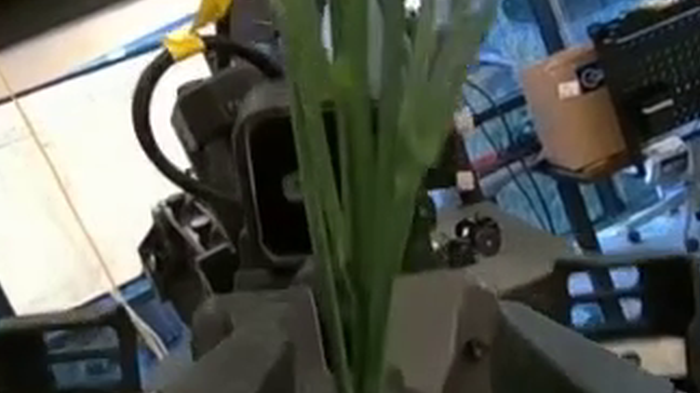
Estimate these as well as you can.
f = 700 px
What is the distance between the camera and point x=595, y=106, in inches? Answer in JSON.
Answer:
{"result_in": 89.9}
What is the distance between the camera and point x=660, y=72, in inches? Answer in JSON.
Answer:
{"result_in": 86.3}
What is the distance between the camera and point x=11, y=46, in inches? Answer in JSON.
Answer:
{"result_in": 125.8}
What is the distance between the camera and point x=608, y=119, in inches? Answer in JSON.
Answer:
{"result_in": 90.1}
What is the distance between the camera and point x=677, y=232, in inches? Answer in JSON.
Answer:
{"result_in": 132.1}
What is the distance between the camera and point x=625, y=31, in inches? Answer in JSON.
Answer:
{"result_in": 86.0}
